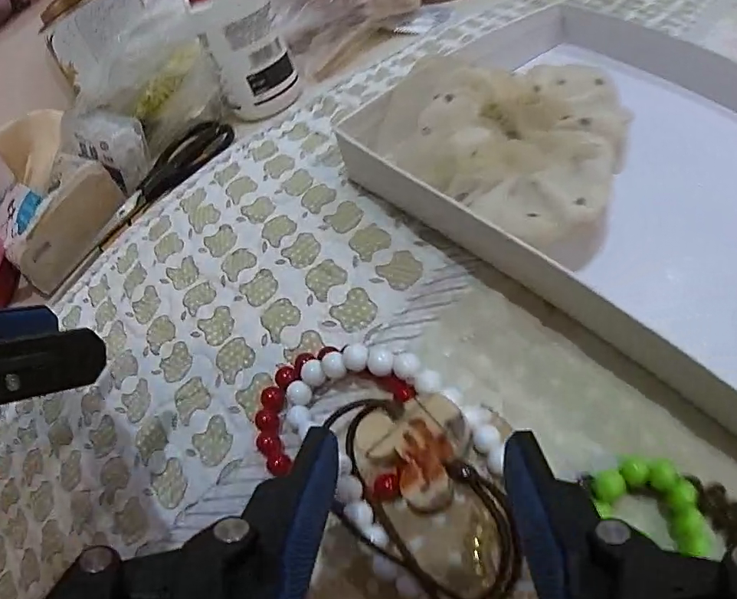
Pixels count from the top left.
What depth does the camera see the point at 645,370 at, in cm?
14.6 cm.
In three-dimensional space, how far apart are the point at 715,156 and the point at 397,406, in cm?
21.1 cm.
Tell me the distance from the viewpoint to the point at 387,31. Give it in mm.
354 mm.
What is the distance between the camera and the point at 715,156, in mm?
191 mm.
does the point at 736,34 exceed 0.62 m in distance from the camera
No.
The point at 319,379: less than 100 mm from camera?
No.
